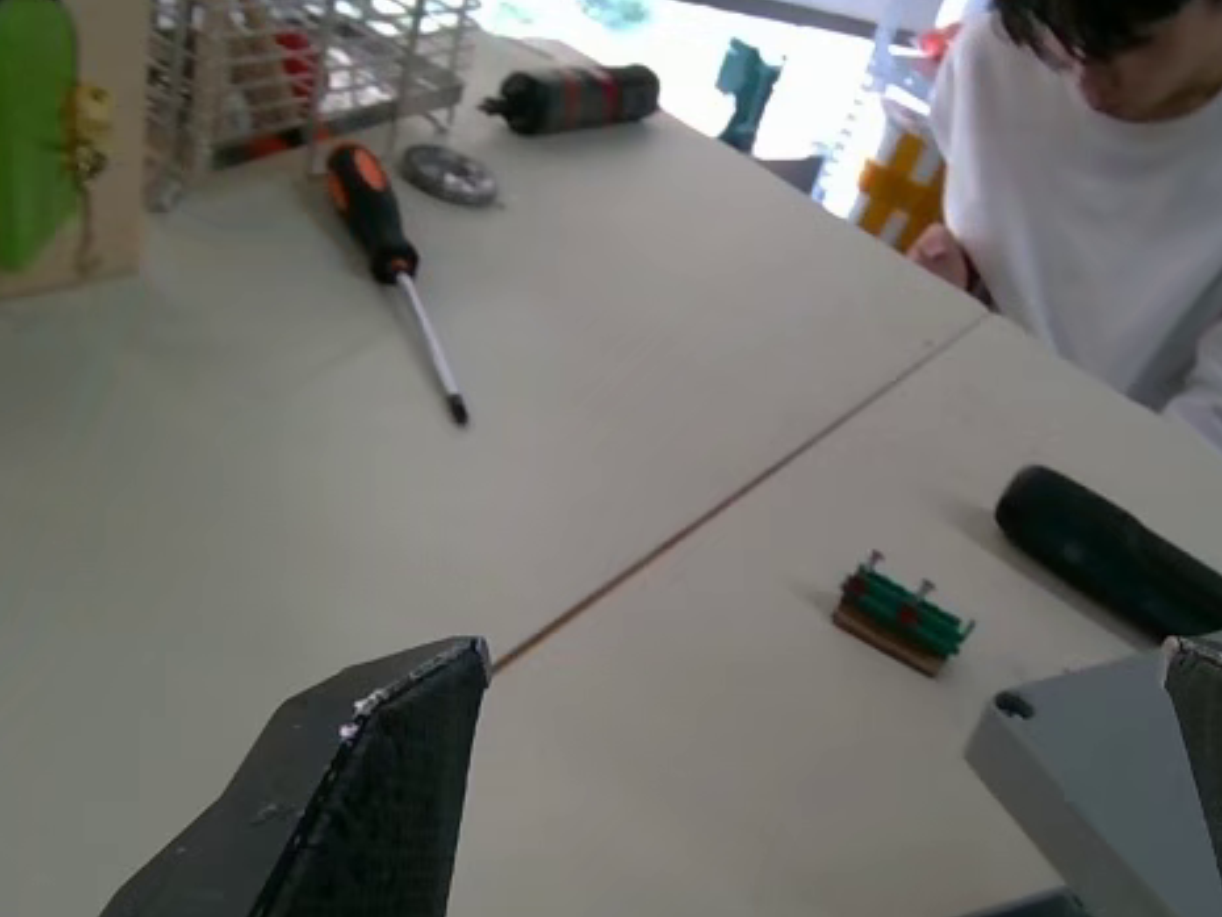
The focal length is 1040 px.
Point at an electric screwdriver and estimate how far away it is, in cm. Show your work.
Position in the image: (1147, 566)
Opposite edges: (1145, 634), (1194, 558)
Size in the image = sqrt((1194 - 1145)**2 + (634 - 558)**2) = 90 px
Real size ~ 3.8 cm
Distance = focal length * real size / size in the image = 1040 * 3.8 / 90 = 43.9 cm
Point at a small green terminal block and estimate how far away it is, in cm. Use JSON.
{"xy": [905, 616], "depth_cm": 37.2}
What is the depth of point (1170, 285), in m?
0.85
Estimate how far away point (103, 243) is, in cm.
33.6
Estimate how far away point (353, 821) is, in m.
0.07
